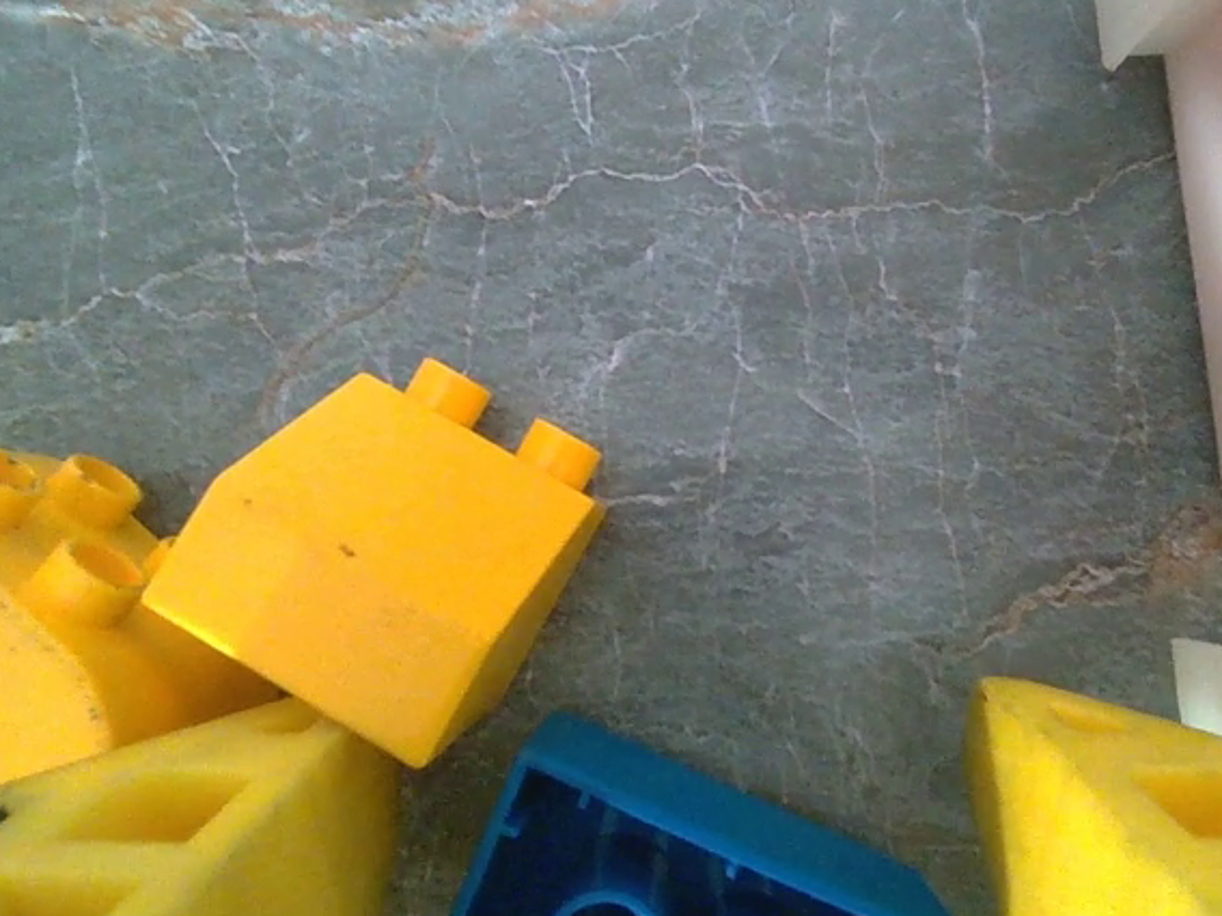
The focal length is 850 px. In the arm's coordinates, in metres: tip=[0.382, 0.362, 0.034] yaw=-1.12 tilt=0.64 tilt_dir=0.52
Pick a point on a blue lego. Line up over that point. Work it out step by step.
Blue lego: at (606, 835)
Going straight down, the gripper lands at: (693, 700)
Gap right in the image ≈ -0.008 m
Gap up in the image ≈ -0.010 m
Image right, in the arm's axes = (cos(yaw), sin(yaw)) = (cos(-1.12), sin(-1.12)) = (0.436, -0.900)
Image up, in the arm's axes = (-sin(yaw), cos(yaw)) = (0.900, 0.436)
Move = gap right * image right + gap up * image up = -0.008 * (0.436, -0.900) + (-0.010) * (0.900, 0.436) = (-0.012, 0.003) m
Goal = tip + move = (0.382, 0.362) + (-0.012, 0.003) = (0.370, 0.365) m
Length of the move = sqrt((-0.012)^2 + 0.003^2) = 0.012 m
Lined up already (within 0.02 m)? 0.012 < 0.02, so yes
